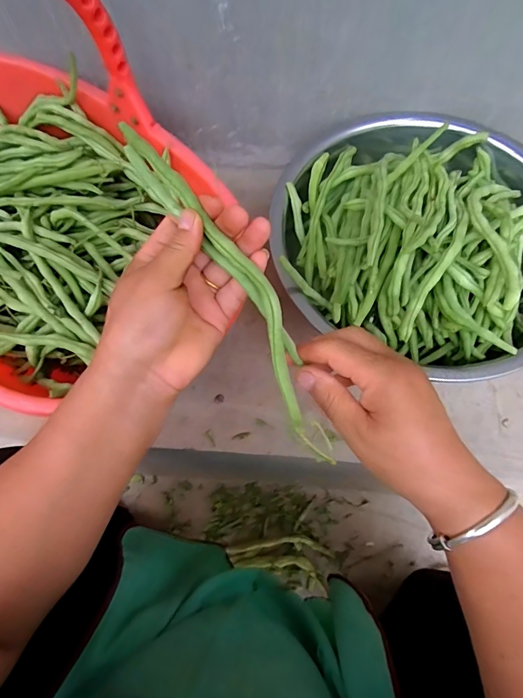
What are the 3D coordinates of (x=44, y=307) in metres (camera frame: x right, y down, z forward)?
(-0.207, -0.040, 0.385)

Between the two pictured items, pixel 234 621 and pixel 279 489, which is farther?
pixel 279 489

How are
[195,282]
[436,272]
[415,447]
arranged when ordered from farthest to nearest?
[436,272]
[195,282]
[415,447]

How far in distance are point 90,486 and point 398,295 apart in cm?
32.6

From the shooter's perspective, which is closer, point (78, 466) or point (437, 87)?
point (78, 466)

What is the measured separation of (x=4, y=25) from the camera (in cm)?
47.3

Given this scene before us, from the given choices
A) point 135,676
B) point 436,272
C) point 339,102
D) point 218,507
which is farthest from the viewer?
point 218,507

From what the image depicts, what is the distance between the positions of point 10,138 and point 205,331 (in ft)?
1.388

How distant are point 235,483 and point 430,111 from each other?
0.640 metres

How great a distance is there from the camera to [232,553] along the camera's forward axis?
0.682 metres

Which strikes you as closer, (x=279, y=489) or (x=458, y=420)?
(x=458, y=420)

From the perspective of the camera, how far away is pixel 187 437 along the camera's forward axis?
0.482 meters

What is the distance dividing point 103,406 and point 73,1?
346 millimetres

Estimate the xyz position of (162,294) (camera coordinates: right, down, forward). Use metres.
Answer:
(-0.057, -0.031, 0.234)

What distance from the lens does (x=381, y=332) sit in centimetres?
45.1

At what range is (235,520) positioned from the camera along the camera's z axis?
0.704 meters

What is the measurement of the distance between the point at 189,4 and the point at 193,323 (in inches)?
15.16

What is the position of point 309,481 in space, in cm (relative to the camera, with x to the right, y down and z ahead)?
(8.5, 23.4, 71.5)

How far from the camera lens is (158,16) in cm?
44.1

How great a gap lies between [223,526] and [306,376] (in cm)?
53.3

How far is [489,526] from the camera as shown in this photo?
217mm

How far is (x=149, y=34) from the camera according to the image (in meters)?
0.462

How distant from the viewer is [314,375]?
26.3 cm
